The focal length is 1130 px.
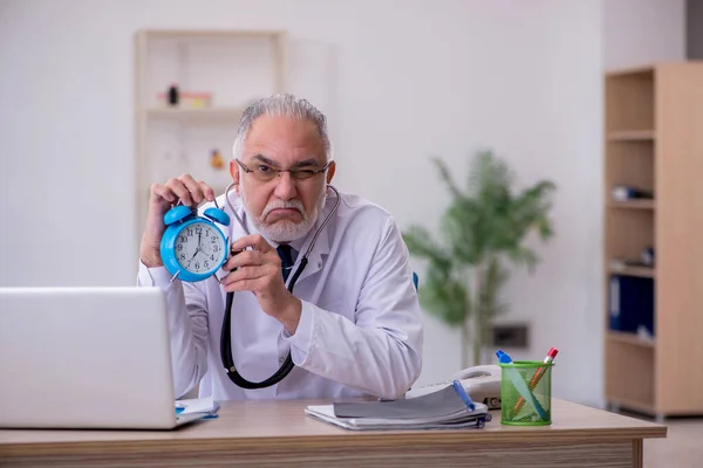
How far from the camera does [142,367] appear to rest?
1966mm

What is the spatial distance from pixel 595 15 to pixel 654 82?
0.55 meters

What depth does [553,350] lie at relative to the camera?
2.18 meters

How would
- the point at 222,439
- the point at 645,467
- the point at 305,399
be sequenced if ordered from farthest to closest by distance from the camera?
1. the point at 645,467
2. the point at 305,399
3. the point at 222,439

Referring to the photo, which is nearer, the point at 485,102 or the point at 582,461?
the point at 582,461

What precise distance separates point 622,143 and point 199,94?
2.44m

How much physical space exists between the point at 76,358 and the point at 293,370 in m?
0.75

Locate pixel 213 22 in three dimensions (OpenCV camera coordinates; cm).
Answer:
(-78, -119, 637)

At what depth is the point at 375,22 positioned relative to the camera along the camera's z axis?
21.5ft

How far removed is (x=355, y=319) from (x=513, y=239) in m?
3.76

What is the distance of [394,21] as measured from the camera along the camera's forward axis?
657 cm

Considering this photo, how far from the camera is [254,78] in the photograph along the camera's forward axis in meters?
6.39

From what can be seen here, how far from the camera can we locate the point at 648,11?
669cm

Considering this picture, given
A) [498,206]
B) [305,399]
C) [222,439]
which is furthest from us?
[498,206]

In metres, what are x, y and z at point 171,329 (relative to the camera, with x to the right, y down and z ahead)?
(-0.39, 0.21, 2.47)

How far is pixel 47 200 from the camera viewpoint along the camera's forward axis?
626cm

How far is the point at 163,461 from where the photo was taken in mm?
1944

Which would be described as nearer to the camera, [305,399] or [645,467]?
[305,399]

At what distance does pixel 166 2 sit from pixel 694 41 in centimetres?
310

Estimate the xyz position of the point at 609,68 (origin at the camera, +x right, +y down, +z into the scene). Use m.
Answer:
(1.52, -0.97, 6.63)

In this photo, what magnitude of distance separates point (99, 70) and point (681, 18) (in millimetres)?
3432

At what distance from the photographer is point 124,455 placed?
1.94m

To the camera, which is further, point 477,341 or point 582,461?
point 477,341
